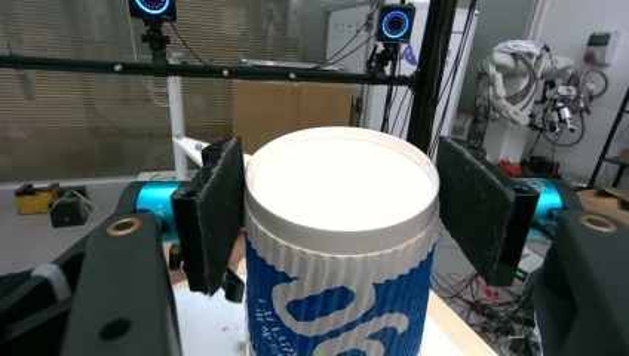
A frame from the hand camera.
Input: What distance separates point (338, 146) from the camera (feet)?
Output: I'd say 0.4 feet.
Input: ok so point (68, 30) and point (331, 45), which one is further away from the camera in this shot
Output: Point (331, 45) is the farther one.
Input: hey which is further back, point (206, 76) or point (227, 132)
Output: I think point (227, 132).
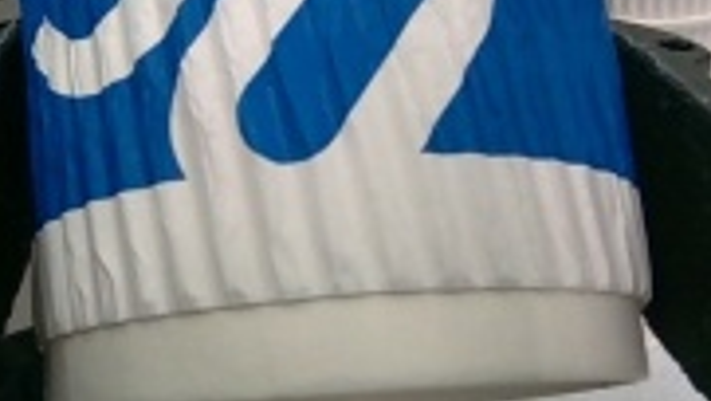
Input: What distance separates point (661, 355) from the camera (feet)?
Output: I'd say 1.1 feet.
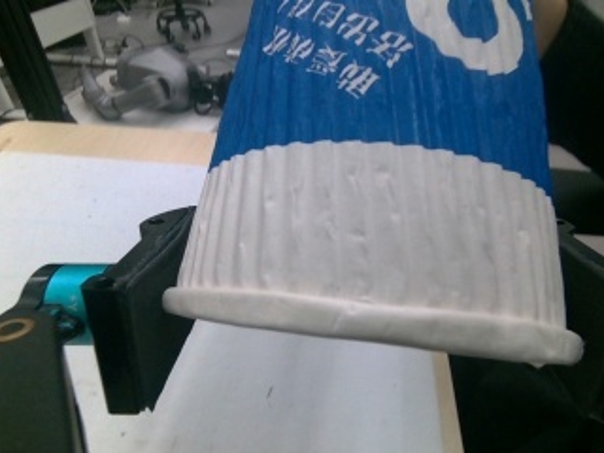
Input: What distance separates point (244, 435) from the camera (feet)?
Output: I'd say 0.8 feet.
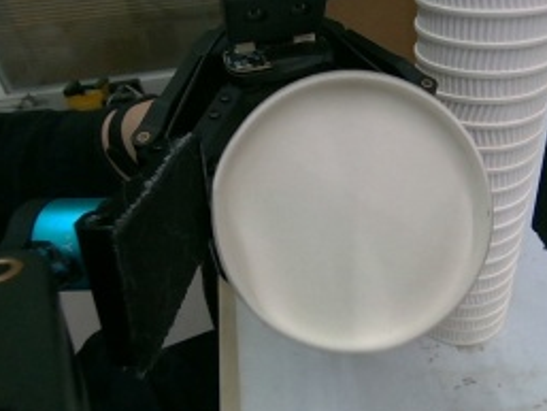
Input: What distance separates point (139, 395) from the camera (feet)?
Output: I'd say 1.4 feet.
